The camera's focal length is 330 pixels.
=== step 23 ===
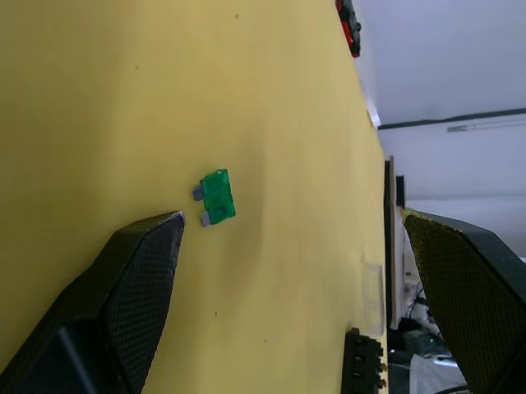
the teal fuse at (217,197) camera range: 118 millimetres
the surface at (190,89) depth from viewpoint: 116 millimetres
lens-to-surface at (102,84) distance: 84 millimetres
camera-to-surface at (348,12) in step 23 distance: 409 millimetres
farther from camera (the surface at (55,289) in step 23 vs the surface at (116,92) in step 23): the surface at (116,92) in step 23
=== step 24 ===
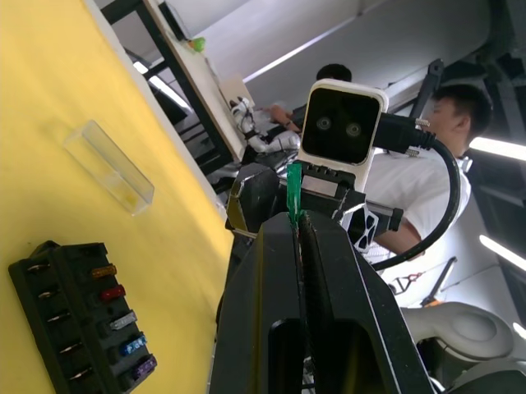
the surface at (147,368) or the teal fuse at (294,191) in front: the teal fuse at (294,191)
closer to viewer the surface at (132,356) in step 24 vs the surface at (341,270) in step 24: the surface at (341,270) in step 24
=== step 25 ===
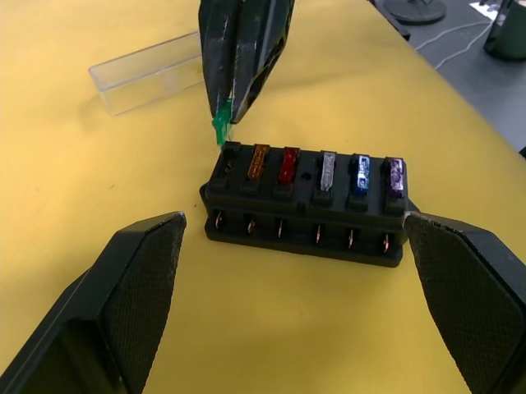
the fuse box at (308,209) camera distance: 141 millimetres
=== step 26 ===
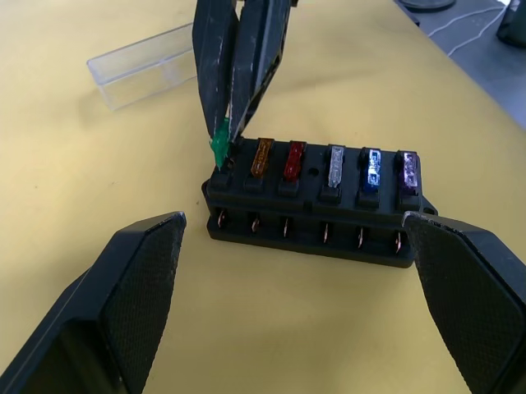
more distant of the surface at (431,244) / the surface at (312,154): the surface at (312,154)
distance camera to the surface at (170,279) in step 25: 89 millimetres
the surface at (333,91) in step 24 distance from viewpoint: 185 millimetres
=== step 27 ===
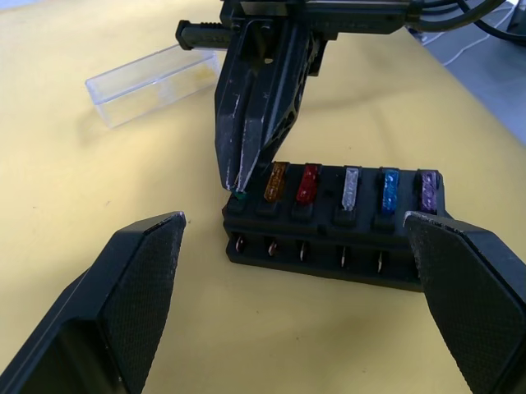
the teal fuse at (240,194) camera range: 138 millimetres
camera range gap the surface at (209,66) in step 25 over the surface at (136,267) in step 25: 61 millimetres
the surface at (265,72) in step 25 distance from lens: 129 millimetres
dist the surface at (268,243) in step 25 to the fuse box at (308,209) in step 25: 29 millimetres
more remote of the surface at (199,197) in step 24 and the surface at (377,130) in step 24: the surface at (199,197) in step 24
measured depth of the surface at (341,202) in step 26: 133 millimetres
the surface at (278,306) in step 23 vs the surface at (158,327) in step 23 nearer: the surface at (158,327) in step 23
